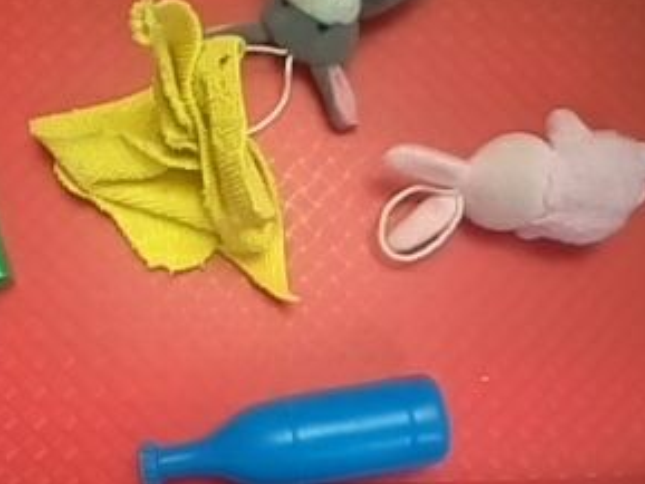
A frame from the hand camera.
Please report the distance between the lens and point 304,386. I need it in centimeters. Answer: 27.0 cm.
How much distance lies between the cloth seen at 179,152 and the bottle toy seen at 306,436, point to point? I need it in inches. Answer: 4.3 in.
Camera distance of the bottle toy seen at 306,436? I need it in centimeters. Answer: 24.3 cm.
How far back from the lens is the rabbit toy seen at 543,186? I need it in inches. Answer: 10.4 in.
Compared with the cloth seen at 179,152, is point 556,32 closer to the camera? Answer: No.
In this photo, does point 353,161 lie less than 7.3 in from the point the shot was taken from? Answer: No.
